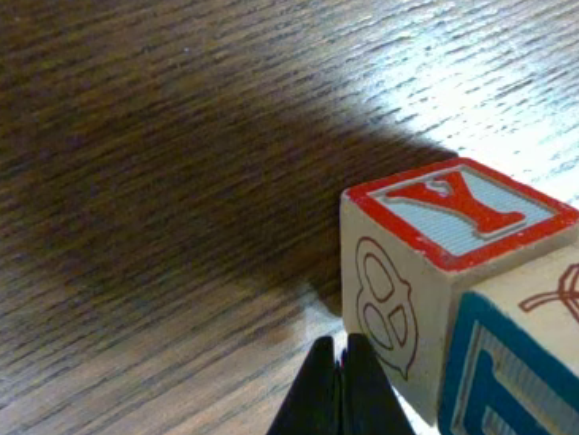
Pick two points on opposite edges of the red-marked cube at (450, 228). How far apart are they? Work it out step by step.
Physical size: about 3.7 cm
Endpoints: (367, 334), (496, 171)
Size in pixels = sqrt((496 - 367)^2 + (334 - 171)^2) = 208 px
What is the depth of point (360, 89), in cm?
8.7
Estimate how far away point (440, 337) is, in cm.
7.3
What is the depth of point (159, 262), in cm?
8.0
